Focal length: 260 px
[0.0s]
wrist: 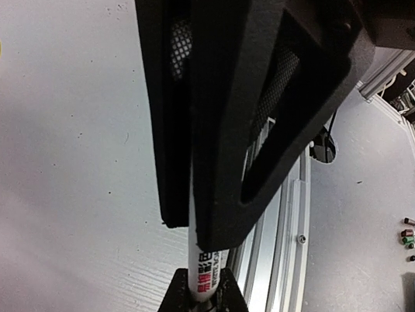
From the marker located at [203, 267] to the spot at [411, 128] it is 94.6 cm.
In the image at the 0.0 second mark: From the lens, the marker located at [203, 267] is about 7.0 cm away.
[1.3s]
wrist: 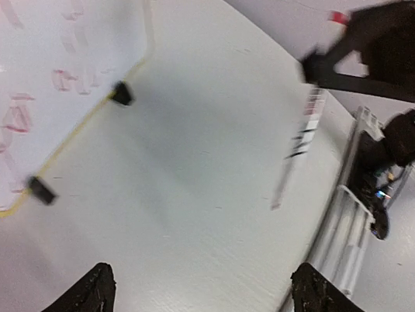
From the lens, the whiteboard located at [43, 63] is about 18.2 cm away.
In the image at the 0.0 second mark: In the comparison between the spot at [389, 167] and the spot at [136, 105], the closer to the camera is the spot at [136, 105].
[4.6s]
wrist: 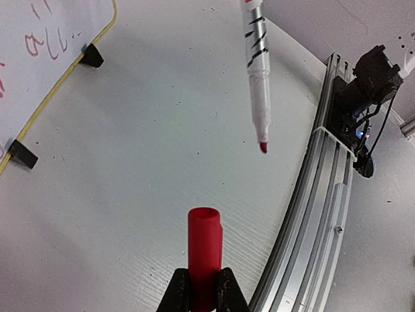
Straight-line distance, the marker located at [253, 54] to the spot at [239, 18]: 49.7 cm.
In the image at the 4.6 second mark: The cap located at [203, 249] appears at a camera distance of 8.3 cm.
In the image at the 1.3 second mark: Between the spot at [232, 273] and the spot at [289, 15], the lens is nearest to the spot at [232, 273].
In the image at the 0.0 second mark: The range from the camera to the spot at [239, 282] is 24.9 cm.
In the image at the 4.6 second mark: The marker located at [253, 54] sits 10.0 cm from the camera.
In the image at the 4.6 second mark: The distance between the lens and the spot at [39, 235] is 20.3 cm.
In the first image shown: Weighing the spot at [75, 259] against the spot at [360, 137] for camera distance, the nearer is the spot at [75, 259].
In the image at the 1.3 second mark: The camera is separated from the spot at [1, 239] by 19.1 cm.
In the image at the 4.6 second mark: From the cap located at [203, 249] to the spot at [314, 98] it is 48.2 cm.
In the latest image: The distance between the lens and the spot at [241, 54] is 45.1 cm.
